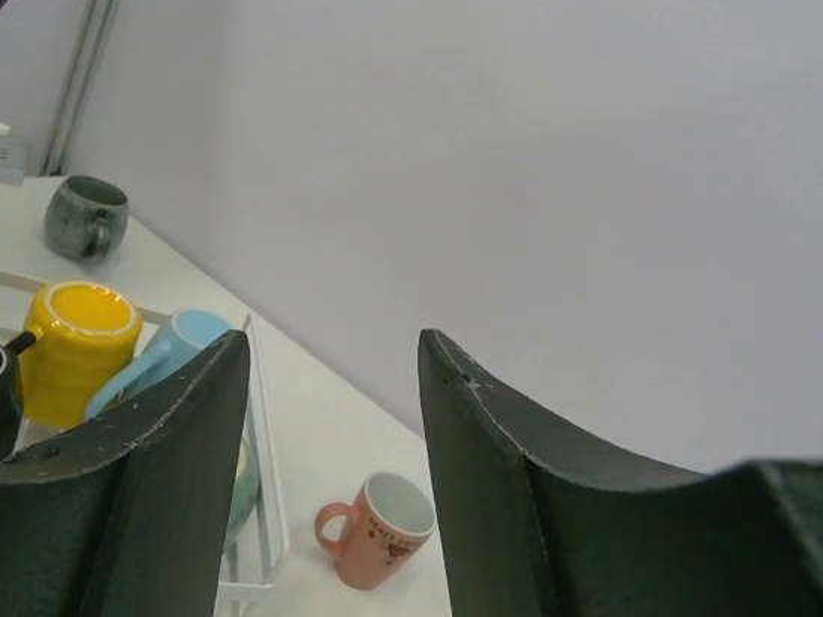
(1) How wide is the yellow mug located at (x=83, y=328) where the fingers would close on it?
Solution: I'd put it at 7.0 centimetres.
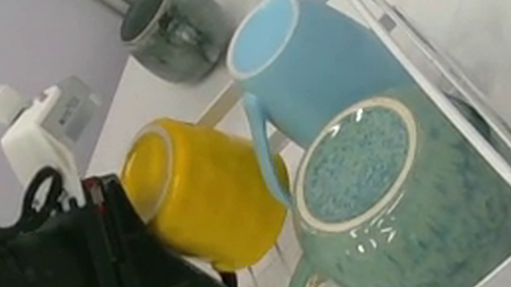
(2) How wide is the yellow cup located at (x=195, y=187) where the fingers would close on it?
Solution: I'd put it at 7.8 centimetres.
